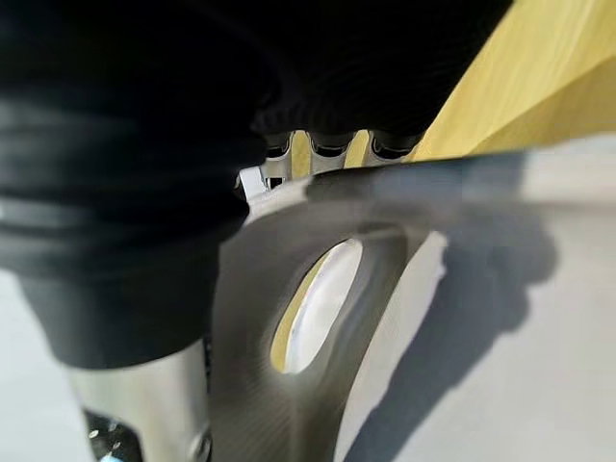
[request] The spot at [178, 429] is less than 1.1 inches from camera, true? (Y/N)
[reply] N.
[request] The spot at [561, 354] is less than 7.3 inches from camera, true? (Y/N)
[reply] Y.
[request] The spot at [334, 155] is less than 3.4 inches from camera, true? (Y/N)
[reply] N.
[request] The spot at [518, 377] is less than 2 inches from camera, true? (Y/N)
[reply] N.
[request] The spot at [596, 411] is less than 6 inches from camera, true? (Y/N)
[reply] Y.
